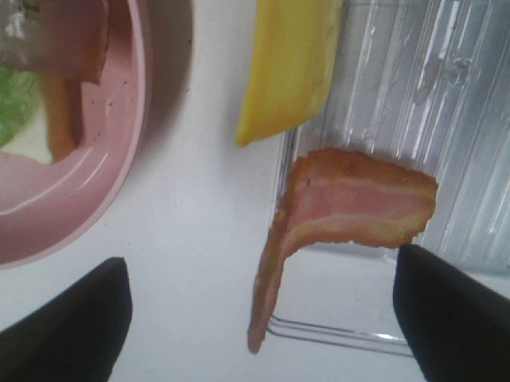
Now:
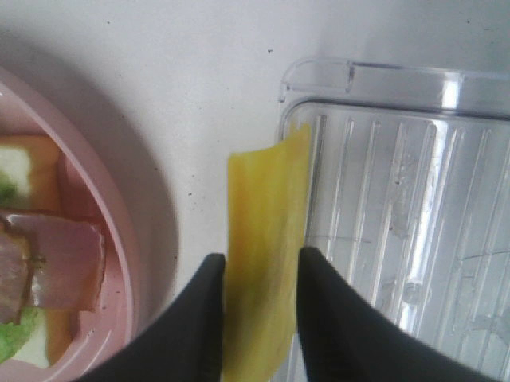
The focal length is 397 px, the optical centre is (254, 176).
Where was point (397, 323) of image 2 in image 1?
[439, 113]
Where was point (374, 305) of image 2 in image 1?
[416, 88]
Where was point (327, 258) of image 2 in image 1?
[365, 35]
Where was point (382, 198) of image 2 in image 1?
out of view
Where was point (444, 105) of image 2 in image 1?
out of view
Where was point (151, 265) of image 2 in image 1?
[160, 55]
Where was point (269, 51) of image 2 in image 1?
out of view
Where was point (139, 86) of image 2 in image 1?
out of view
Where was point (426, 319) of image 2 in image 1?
[472, 106]
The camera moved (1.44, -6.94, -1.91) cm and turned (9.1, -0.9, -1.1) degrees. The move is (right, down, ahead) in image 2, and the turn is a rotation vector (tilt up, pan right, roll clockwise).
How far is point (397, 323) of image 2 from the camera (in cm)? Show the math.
Same point in image 1: (439, 113)
Lens distortion: small
With the camera's turn undone = (439, 113) rotated by (-9.1, 0.9, 1.1) degrees = (445, 180)
Shift in y = 180 - 323 = -143 px
Pixels from centre = 180 - 176 = 4 px
Depth = (focal length × move down - pixels from centre × move ahead) / shift = (397 × (-6.94) - 4 × (-1.91)) / (-143) = (-2755.18 - (-7.64)) / (-143) = -2747.54 / (-143) = 19.2 cm
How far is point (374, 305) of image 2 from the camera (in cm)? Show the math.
Same point in image 1: (416, 88)
Lens distortion: small
With the camera's turn undone = (416, 88) rotated by (-9.1, 0.9, 1.1) degrees = (421, 155)
Shift in y = 155 - 305 = -150 px
Pixels from centre = 155 - 176 = -21 px
Depth = (focal length × move down - pixels from centre × move ahead) / shift = (397 × (-6.94) - (-21) × (-1.91)) / (-150) = (-2755.18 - 40.11) / (-150) = -2795.29 / (-150) = 18.6 cm
